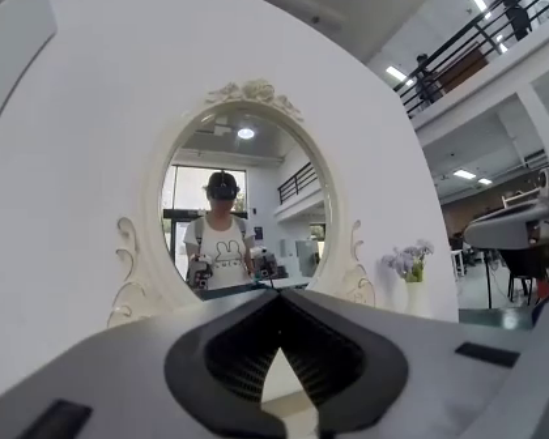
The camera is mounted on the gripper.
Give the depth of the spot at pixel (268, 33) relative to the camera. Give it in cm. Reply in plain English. From the lens, the spot at pixel (268, 33) is about 66.4 centimetres away.
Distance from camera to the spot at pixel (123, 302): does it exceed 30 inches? No
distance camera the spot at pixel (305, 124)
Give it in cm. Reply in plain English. From where the picture was taken, the spot at pixel (305, 124) is about 58.2 centimetres away.
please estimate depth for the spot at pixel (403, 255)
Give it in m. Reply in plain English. Measured from the camera, the spot at pixel (403, 255) is 0.540 metres away.
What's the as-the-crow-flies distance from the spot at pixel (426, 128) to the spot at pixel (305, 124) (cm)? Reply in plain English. The Euclidean distance from the spot at pixel (426, 128) to the spot at pixel (305, 124) measures 318.0 centimetres.
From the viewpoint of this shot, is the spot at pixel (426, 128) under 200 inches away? Yes
